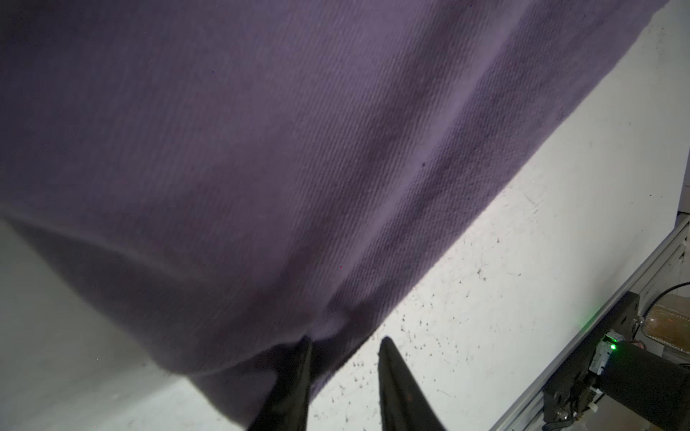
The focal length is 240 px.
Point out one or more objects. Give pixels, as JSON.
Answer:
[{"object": "cloth", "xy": [298, 149]}]

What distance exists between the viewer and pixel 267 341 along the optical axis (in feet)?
0.302

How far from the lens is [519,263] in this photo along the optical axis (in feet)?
0.627

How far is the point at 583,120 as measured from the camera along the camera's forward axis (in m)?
0.191

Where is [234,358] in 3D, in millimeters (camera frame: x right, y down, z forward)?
(-40, 51, 89)

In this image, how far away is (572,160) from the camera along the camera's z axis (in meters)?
0.196

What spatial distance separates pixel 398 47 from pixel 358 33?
1.5cm

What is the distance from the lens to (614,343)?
0.278 m

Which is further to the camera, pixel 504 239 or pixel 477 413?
pixel 477 413

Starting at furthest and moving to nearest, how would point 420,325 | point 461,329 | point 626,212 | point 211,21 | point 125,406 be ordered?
point 626,212
point 461,329
point 420,325
point 125,406
point 211,21

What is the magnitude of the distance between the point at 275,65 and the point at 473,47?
6.9cm

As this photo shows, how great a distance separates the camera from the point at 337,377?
0.427 feet

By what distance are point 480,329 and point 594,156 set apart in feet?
0.574

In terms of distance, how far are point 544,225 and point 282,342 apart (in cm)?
21.6

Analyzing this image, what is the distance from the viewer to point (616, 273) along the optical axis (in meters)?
0.293

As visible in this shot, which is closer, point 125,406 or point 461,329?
point 125,406

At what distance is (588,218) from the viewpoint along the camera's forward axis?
0.753 ft

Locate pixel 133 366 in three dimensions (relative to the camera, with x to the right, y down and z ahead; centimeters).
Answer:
(-7.6, 5.3, 8.7)
